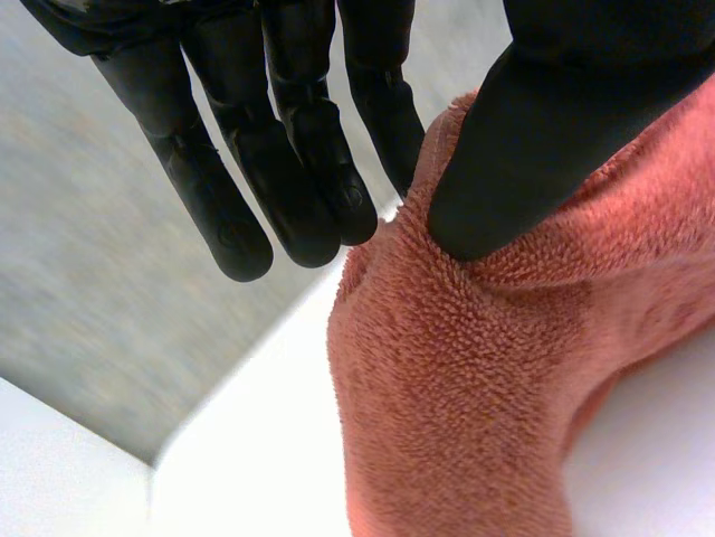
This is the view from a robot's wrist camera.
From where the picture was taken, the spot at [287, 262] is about 72.8 centimetres away.
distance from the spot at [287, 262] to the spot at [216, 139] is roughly 21.9 centimetres
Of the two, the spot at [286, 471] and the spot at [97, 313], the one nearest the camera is the spot at [286, 471].
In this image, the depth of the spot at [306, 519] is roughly 39.0 centimetres.
